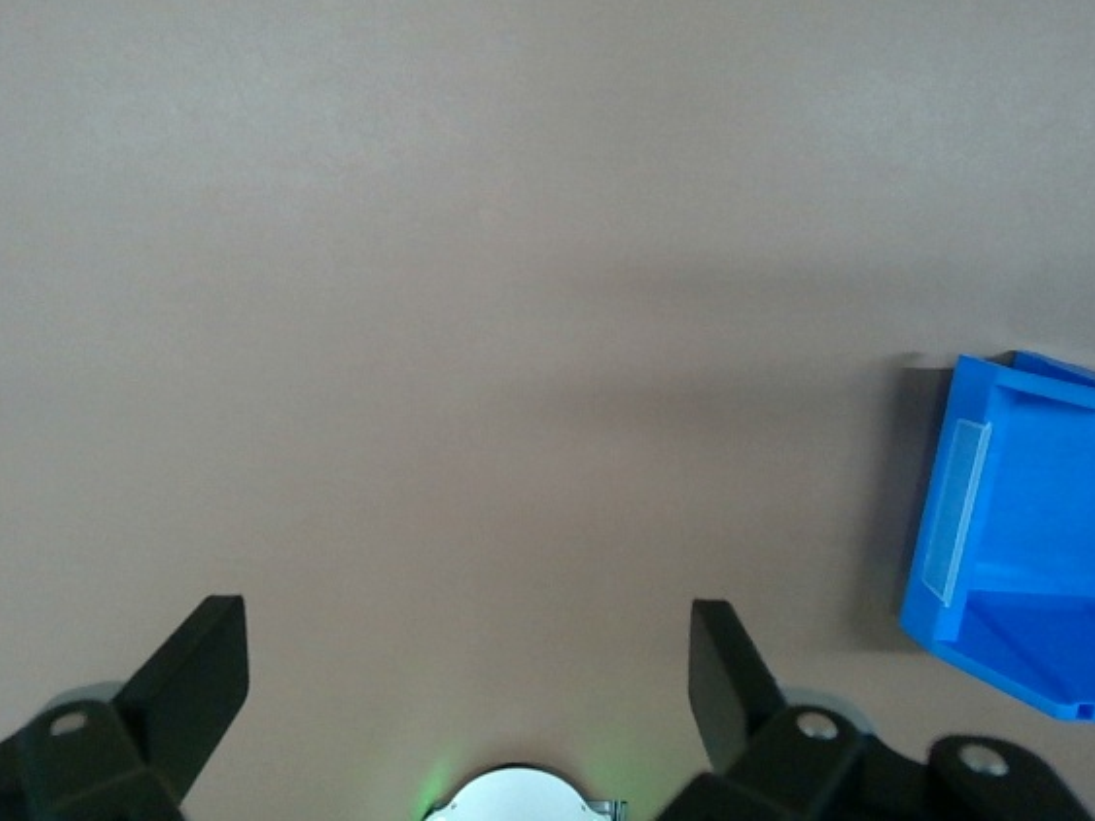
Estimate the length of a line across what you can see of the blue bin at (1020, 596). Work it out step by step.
True size ≈ 26.8 cm
Opposite edges: (1017, 355), (1017, 697)
Size in pixels = 697 - 355 = 342 px
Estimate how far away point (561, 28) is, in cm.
57.2
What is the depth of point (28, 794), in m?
0.094
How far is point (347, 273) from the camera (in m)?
0.615
